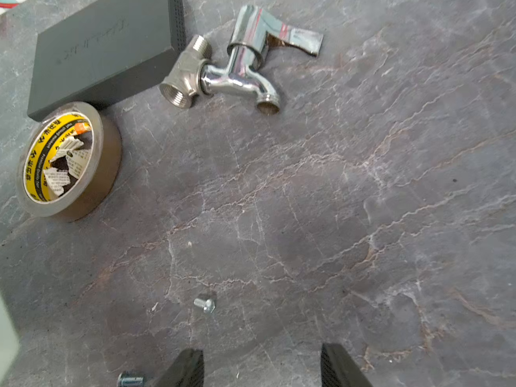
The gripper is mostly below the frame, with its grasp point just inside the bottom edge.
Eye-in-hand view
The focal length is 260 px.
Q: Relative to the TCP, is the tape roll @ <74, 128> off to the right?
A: no
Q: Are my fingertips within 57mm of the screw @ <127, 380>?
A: no
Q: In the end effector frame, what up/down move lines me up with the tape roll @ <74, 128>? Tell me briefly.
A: Nudge it 45mm up.
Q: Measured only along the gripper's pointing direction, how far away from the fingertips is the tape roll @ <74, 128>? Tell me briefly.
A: Approximately 203mm.
